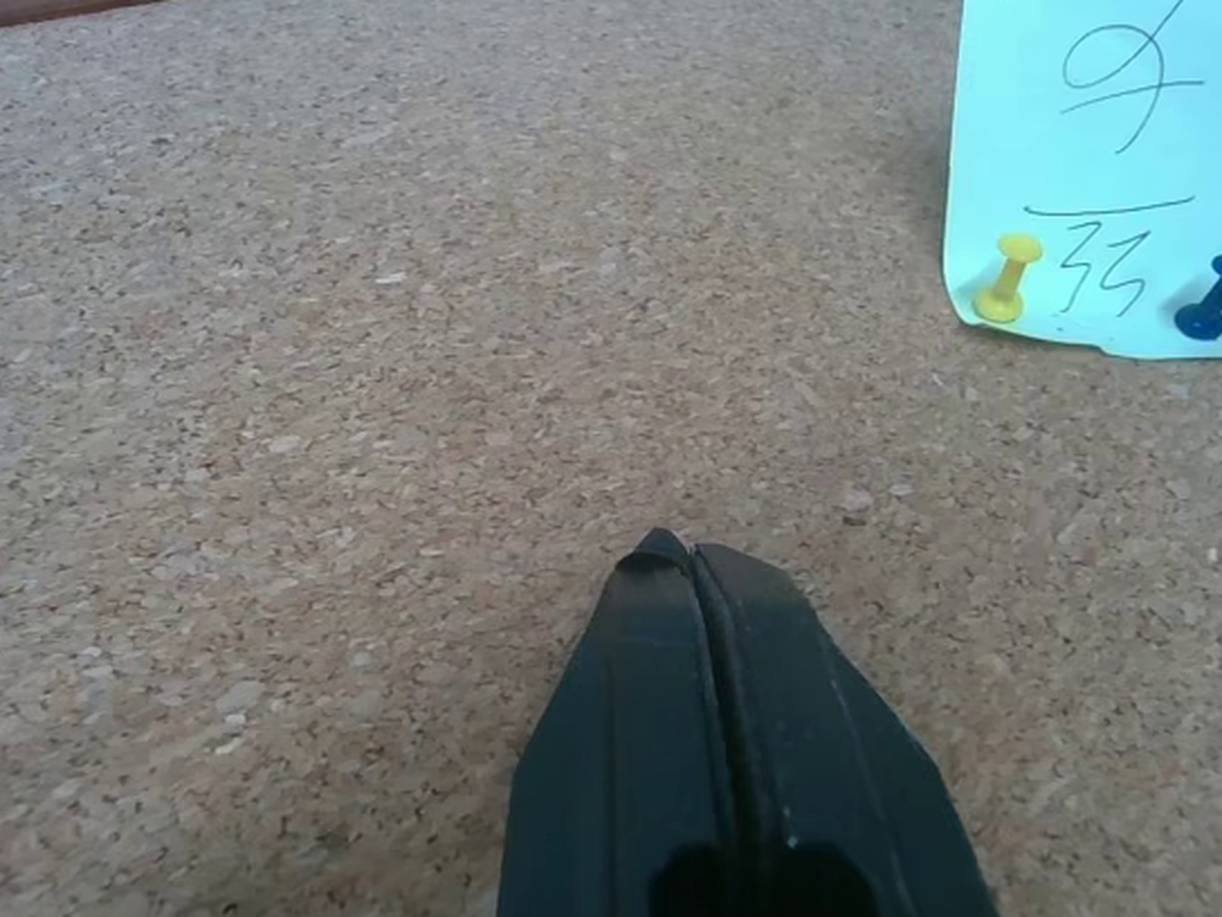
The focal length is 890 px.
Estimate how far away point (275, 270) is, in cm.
13.5
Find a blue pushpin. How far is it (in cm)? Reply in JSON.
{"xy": [1198, 320], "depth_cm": 14.6}
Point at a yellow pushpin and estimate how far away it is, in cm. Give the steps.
Pixel: (1000, 304)
Edge pixels: (992, 319), (1022, 234)
Span in the image = sqrt((1022 - 992)^2 + (319 - 234)^2) = 90 px
True span ≈ 1.4 cm
Distance from the camera = focal length * true span / span in the image = 890 * 1.4 / 90 = 13.8 cm
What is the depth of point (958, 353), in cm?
13.8
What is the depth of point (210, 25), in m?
0.181
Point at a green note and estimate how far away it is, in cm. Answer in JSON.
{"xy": [1119, 73], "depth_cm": 14.4}
